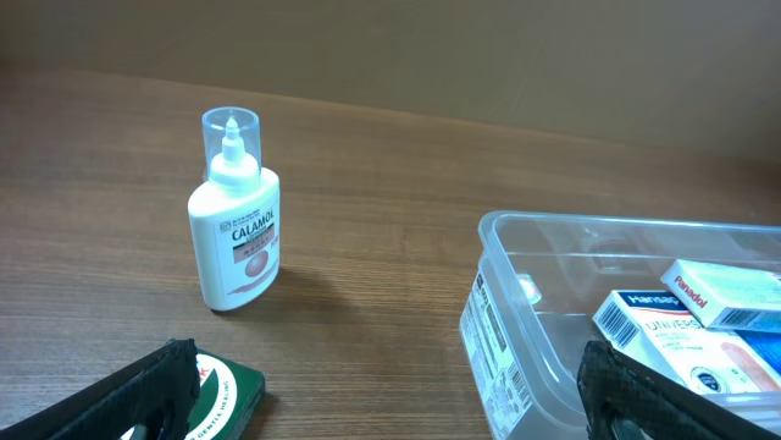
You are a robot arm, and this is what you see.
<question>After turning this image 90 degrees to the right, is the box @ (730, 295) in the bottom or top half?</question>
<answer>Bottom.</answer>
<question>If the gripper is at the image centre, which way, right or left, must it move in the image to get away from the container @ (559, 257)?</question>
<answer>Left.</answer>
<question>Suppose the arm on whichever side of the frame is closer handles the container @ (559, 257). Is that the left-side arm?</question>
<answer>No.</answer>
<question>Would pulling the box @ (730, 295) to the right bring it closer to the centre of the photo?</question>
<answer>No.</answer>
